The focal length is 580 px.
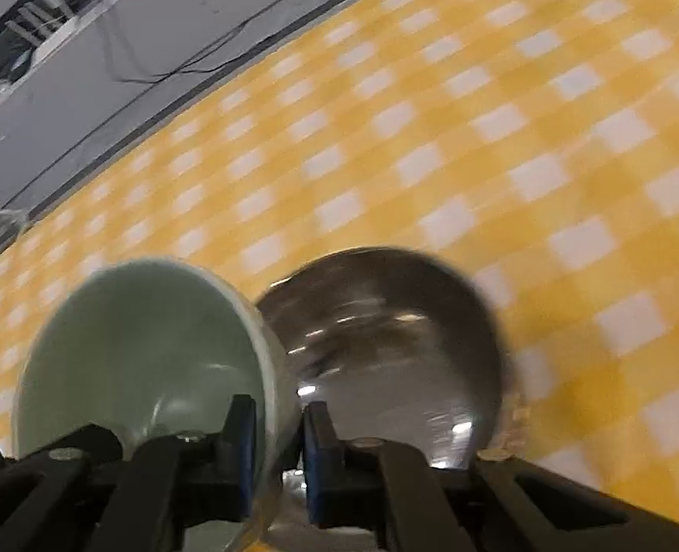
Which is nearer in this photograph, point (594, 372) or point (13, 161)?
point (594, 372)

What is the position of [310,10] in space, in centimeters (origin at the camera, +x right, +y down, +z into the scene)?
(-6.8, -72.4, 147.0)

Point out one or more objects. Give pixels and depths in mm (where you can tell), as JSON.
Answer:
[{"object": "cloth", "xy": [599, 126], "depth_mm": 333}, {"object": "steel bowl", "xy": [389, 342]}]

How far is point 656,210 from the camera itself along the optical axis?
0.29 metres

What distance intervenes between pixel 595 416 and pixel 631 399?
1.9 centimetres

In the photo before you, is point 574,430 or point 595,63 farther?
point 595,63

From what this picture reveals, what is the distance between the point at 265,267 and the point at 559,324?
0.692 feet

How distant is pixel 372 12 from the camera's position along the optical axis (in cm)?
52.7

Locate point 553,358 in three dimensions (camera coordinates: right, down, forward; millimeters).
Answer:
(108, 41, 276)

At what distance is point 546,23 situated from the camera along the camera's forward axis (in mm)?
404

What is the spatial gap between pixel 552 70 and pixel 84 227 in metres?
0.48

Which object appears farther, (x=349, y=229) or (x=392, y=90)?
(x=392, y=90)

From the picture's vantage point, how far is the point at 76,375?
0.17 metres

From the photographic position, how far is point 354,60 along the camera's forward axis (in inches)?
19.49

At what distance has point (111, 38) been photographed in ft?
5.05

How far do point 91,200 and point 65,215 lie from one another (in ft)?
0.16

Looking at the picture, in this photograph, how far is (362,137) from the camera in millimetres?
433

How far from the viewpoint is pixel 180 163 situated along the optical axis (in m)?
0.54
